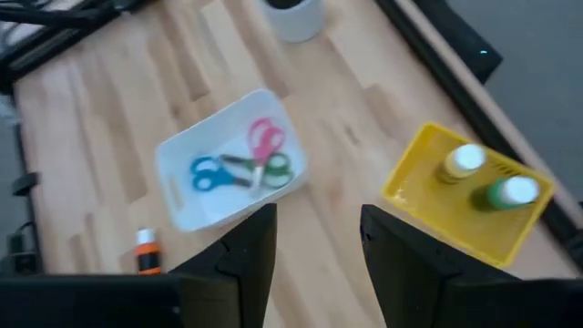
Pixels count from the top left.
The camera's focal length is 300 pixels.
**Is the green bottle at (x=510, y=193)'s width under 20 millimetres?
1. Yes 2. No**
2

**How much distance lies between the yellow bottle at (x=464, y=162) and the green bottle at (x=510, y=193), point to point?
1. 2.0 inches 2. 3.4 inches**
1

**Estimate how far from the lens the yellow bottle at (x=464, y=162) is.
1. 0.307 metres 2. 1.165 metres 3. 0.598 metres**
1

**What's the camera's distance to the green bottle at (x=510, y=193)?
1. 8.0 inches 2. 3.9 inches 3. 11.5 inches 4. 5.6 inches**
3

